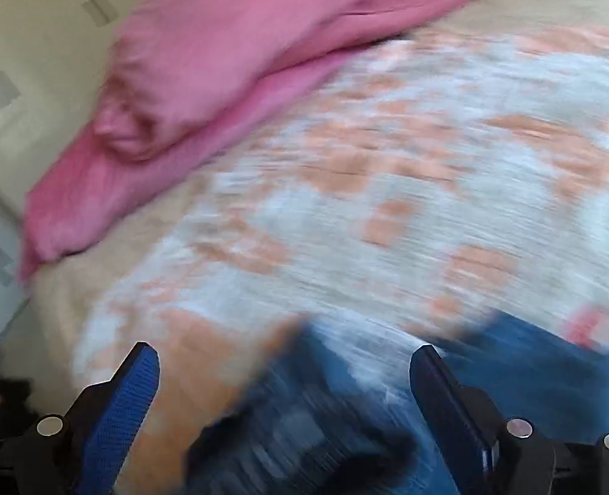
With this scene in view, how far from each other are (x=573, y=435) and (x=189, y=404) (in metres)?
0.273

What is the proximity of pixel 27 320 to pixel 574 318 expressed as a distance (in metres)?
2.628

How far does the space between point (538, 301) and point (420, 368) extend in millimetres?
148

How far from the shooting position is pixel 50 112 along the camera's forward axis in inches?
67.95

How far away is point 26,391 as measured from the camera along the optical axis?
112.7cm

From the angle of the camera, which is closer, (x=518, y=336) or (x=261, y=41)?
(x=518, y=336)

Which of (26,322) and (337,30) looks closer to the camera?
(337,30)

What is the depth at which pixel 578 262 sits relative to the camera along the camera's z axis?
0.655 feet

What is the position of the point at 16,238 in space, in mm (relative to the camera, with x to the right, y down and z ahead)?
(-1855, -62, 1910)

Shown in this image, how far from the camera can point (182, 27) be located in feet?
1.463

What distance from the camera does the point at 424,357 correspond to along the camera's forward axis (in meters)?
0.103

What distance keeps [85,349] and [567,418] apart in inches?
19.37

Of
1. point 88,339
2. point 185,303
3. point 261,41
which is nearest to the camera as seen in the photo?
point 185,303

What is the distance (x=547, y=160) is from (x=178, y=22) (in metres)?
0.492

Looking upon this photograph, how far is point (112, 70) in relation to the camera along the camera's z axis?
541mm

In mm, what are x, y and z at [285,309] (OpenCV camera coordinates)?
(-15, 50, 302)

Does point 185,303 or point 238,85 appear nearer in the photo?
point 185,303

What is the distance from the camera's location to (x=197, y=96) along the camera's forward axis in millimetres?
474

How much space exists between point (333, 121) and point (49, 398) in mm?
1674

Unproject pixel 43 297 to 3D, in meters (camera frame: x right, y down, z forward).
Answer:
(-0.516, 0.098, 0.609)

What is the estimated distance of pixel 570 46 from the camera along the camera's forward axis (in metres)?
0.346

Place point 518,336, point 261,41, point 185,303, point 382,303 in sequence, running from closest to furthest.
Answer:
1. point 518,336
2. point 382,303
3. point 185,303
4. point 261,41

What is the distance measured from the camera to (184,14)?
0.444 meters
